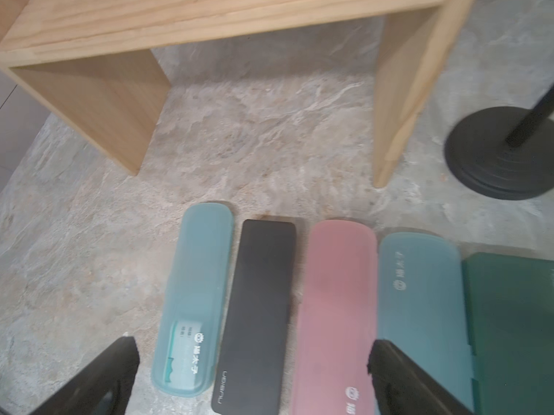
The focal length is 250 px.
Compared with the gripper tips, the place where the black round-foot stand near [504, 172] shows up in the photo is higher.
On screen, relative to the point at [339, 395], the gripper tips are higher.
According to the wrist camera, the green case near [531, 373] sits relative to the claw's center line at 4.6 inches down.
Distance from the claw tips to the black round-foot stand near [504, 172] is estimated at 13.3 inches.
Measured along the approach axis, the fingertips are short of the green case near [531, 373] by 2.6 inches.
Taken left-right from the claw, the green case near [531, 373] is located 9.1 inches right.
